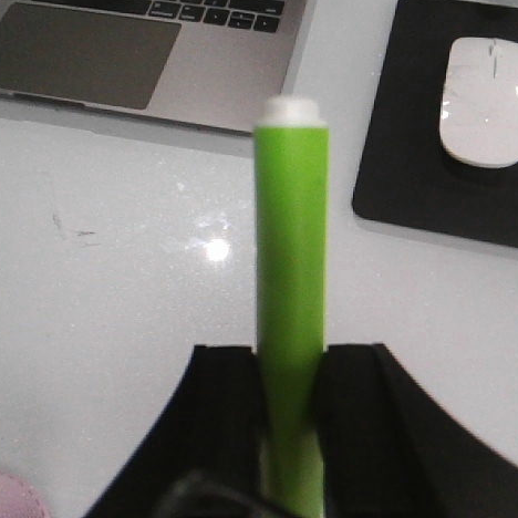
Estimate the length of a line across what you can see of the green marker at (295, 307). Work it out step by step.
Physical size: about 1.3 cm
Endpoints: (258, 307), (323, 307)
Size in pixels = 323 - 258 = 65 px
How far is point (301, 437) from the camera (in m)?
0.112
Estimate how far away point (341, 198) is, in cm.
33.6
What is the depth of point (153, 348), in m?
0.292
